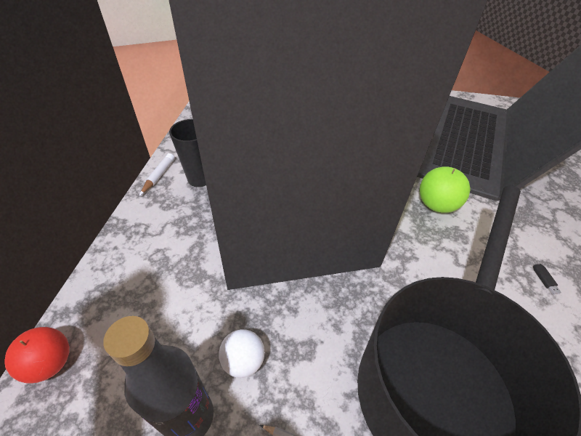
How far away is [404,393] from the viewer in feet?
1.436

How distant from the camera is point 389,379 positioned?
44.8 cm

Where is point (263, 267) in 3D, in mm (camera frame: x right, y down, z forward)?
(-38, 70, 503)

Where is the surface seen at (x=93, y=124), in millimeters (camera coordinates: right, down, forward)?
(-564, -267, 1002)

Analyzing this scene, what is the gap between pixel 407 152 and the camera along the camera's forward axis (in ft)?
1.275

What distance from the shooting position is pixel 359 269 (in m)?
0.561

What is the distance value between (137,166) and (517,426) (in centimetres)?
126.1

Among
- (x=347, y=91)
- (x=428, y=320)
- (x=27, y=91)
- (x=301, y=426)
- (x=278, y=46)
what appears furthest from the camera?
(x=27, y=91)

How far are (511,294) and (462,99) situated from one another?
566mm

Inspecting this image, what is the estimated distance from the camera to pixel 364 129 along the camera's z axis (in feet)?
1.161

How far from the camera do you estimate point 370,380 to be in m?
0.378

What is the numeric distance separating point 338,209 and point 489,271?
7.75 inches

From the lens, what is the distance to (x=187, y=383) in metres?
0.307

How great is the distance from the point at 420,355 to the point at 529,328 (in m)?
0.135

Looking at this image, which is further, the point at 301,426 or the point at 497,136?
the point at 497,136

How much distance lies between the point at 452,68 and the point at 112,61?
104.9cm

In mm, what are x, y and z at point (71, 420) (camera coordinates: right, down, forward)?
(-257, 237, 411)

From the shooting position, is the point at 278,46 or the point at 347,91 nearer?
the point at 278,46

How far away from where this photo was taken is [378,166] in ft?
1.299

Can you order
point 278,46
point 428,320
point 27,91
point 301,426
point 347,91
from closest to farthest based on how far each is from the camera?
point 278,46 → point 347,91 → point 301,426 → point 428,320 → point 27,91

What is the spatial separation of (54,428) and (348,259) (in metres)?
0.422

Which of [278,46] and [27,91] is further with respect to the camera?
[27,91]

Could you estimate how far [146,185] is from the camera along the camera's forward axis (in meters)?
0.656
